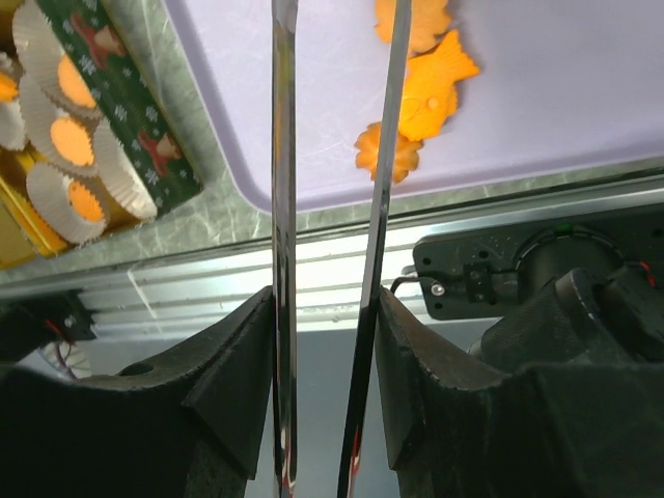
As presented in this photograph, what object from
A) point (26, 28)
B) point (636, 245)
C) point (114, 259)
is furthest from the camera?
point (114, 259)

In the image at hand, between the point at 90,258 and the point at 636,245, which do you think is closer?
the point at 636,245

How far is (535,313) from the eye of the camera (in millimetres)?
174

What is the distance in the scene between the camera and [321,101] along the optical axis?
0.278 m

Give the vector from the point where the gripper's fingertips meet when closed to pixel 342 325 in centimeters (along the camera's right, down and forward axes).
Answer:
(0.8, 5.2, 21.8)

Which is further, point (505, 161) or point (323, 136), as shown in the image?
point (323, 136)

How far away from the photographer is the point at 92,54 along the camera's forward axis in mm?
275

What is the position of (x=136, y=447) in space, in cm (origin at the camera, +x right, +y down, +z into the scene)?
(-2.7, 2.7, 5.4)

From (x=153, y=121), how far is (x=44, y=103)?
10.0 centimetres

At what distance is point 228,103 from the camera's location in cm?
30.0

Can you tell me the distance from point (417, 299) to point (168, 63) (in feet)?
0.860

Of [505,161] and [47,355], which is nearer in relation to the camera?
[505,161]

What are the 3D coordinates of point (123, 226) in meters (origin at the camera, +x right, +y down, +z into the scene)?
(-0.193, -0.018, 0.362)

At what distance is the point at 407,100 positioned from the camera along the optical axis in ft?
0.788

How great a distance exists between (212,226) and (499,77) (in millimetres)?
256

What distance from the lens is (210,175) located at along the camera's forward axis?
33.8 centimetres

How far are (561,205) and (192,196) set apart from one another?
27.5 centimetres

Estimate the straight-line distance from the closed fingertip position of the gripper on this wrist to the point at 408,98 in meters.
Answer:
0.147

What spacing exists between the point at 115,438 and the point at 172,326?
432 millimetres

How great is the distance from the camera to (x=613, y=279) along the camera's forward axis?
175 mm

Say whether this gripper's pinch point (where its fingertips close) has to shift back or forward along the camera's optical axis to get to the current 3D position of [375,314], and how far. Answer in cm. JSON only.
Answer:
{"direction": "back", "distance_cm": 2.3}

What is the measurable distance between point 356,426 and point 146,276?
0.371m

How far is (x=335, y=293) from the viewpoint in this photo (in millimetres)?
354

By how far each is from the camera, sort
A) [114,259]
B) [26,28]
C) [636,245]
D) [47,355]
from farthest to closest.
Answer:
1. [47,355]
2. [114,259]
3. [26,28]
4. [636,245]

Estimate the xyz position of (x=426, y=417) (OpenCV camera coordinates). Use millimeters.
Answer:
(12, 24, 57)

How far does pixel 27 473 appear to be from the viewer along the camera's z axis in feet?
0.121

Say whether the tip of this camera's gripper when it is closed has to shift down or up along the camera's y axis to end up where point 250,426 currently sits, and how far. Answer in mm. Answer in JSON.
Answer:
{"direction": "down", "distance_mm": 28}
